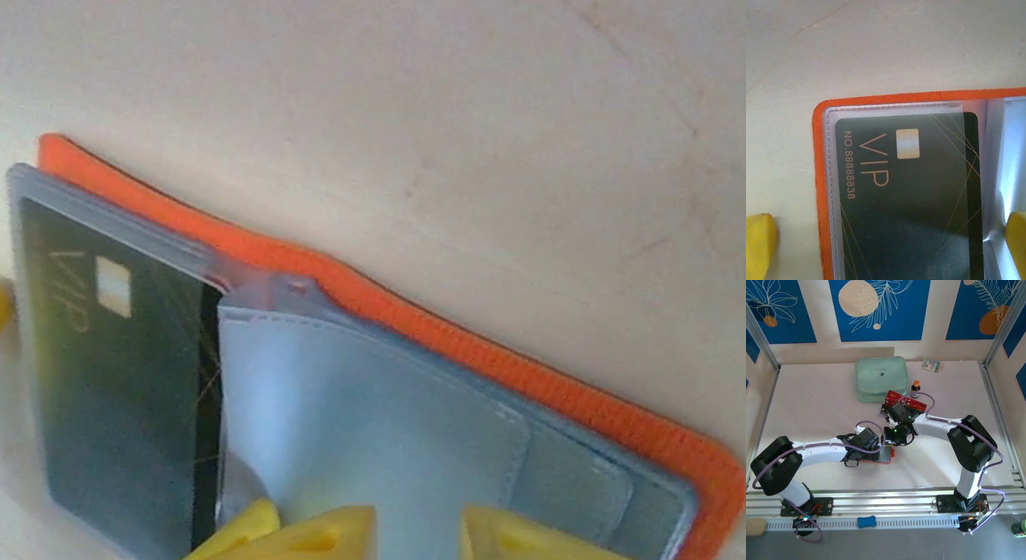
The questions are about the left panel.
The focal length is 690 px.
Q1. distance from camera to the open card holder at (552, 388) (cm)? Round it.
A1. 10 cm

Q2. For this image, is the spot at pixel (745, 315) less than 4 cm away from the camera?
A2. no

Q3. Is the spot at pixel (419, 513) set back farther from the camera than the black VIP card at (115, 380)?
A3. no

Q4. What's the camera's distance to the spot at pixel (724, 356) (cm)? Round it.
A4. 8 cm

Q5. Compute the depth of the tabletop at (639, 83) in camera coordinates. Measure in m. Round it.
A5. 0.08 m

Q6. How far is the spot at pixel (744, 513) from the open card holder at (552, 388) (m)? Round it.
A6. 0.03 m

